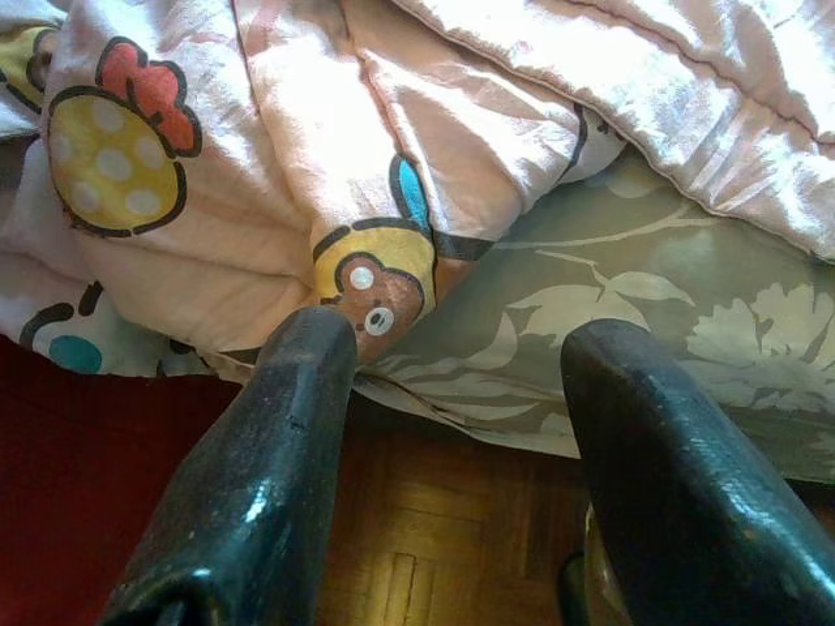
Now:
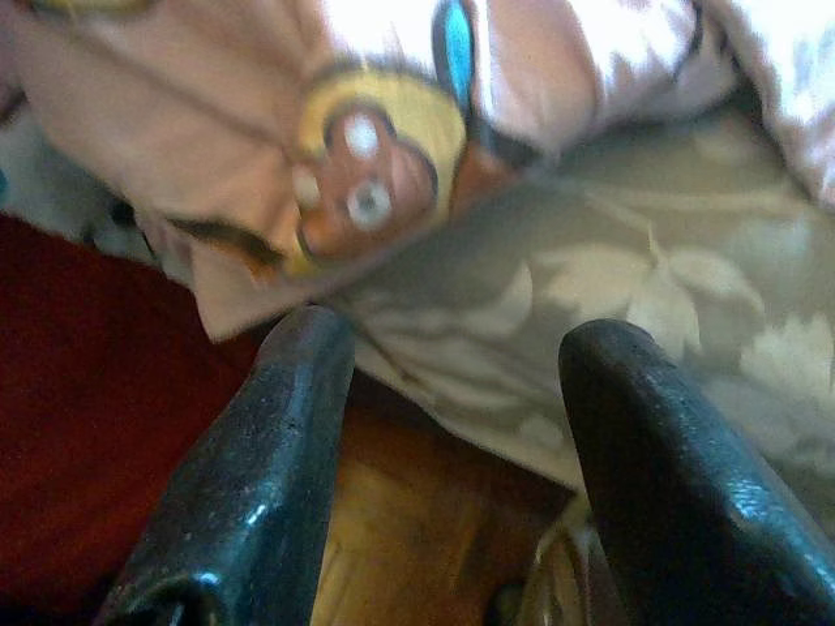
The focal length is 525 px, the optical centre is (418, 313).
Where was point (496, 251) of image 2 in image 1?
[479, 307]
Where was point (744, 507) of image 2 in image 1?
on the gripper
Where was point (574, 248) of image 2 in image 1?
[538, 291]
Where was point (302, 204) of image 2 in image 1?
hidden
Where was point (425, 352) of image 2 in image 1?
[446, 388]
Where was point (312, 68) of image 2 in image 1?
[316, 242]
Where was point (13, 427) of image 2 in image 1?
[125, 530]
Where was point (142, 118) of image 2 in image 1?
[195, 288]
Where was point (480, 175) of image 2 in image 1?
[451, 272]
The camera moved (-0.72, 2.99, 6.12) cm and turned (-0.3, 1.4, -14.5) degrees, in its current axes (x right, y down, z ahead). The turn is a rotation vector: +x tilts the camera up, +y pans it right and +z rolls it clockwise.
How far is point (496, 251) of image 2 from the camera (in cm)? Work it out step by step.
Same point in image 1: (479, 307)
Lens distortion: small
Without the rotation = (479, 307) rotated by (0.3, -1.4, 14.5) degrees = (466, 318)
Shift in y = 318 − 251 = 67 px
Pixels from centre = 318 − 313 = 5 px
Depth = (focal length × move down − pixels from centre × move ahead) ÷ shift = (525 × 2.99 − 5 × 6.12) ÷ 67 = (1569.75 − 30.6) ÷ 67 = 1539.15 ÷ 67 = 23.0 cm
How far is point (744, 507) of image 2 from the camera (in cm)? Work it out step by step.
Same point in image 1: it moves with the camera, so can't triangulate
Estimated depth ≈ 5.5 cm
